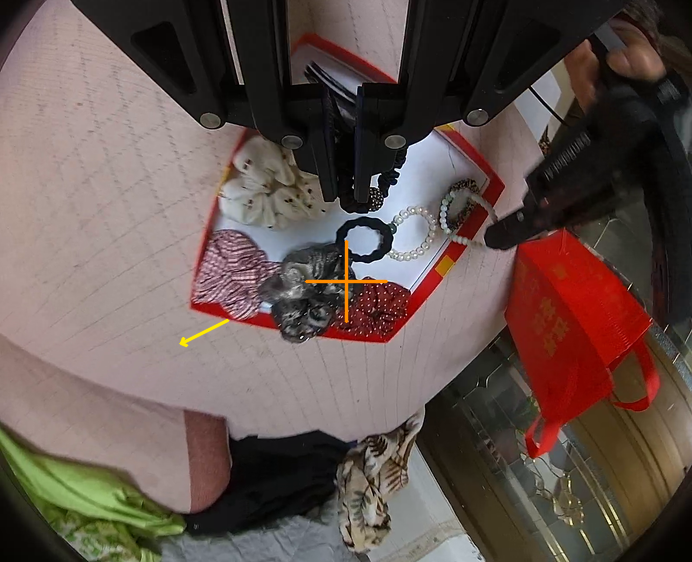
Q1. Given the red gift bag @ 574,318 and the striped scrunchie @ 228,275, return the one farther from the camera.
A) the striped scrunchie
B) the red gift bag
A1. B)

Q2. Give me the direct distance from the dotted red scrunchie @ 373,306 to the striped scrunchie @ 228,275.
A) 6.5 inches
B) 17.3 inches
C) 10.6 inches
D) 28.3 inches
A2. A)

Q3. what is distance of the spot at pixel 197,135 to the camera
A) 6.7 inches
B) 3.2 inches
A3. A)

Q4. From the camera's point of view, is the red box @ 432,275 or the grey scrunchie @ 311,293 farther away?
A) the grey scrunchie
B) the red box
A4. B)

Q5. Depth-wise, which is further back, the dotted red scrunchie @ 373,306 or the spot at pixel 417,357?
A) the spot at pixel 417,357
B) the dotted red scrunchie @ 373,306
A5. A)

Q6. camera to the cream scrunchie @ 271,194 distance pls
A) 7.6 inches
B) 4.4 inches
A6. A)

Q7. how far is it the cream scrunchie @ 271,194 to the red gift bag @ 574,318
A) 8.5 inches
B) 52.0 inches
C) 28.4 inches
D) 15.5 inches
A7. D)

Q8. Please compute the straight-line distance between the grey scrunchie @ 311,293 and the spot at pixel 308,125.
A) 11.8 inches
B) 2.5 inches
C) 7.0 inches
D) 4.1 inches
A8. C)

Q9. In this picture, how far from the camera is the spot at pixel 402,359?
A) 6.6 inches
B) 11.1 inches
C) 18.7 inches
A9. C)

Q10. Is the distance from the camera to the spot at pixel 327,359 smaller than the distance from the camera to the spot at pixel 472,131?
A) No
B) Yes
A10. A)

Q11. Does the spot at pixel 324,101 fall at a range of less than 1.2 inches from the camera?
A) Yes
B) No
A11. B)

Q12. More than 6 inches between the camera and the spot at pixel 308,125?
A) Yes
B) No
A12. B)

